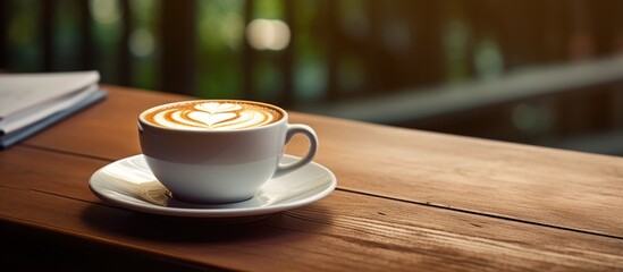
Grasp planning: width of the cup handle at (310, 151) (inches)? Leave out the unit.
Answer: 0.8
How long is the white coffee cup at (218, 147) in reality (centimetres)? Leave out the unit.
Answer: 11.0
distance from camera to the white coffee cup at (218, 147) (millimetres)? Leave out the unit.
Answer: 926
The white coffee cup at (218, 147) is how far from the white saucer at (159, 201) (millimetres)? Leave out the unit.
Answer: 61
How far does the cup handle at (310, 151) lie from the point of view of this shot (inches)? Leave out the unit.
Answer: 38.3
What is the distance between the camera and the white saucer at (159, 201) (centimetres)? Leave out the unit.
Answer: 95.7
